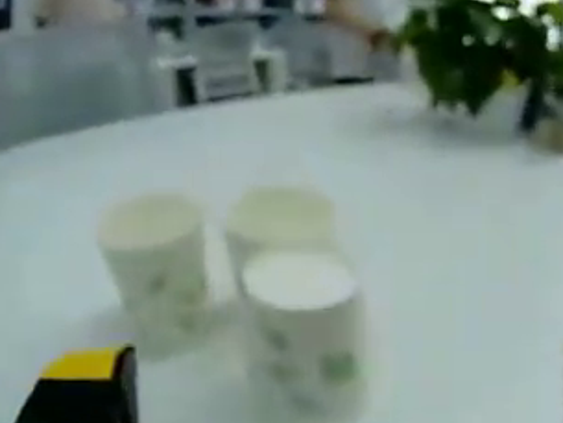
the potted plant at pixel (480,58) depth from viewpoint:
54.3 cm
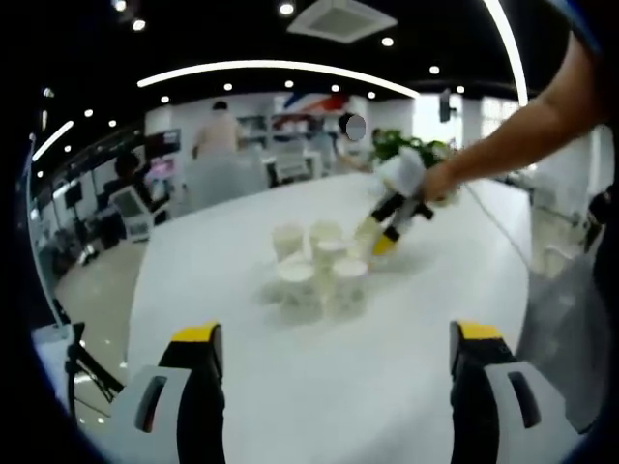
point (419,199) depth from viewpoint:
33.9 cm
